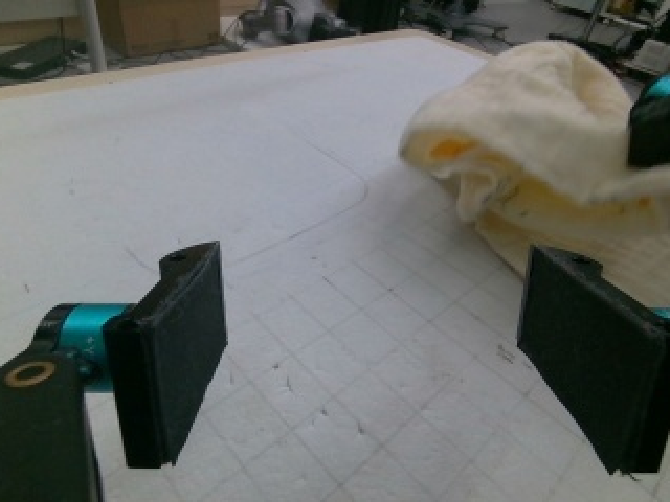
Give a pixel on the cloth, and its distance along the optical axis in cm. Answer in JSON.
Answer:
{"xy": [555, 157], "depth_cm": 19.8}

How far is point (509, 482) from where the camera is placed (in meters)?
0.152

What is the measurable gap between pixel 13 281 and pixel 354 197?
17.5cm

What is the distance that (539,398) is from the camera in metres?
0.179

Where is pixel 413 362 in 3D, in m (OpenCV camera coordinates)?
(0.032, 0.045, 0.184)

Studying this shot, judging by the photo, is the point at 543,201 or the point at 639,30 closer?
the point at 543,201

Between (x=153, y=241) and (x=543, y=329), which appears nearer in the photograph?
(x=543, y=329)

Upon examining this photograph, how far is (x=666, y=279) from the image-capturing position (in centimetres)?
23.3

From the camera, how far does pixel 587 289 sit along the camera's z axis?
0.082 metres

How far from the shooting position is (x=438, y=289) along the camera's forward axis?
0.220 m

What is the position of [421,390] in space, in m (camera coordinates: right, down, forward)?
(0.033, 0.054, 0.175)

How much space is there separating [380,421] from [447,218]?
5.57 inches

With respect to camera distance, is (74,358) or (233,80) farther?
(233,80)

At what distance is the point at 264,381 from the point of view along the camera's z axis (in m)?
0.169

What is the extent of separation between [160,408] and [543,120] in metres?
0.194

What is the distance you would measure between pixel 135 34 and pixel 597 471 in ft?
7.948

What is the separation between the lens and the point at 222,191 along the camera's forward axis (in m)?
0.259

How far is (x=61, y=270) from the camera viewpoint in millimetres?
197
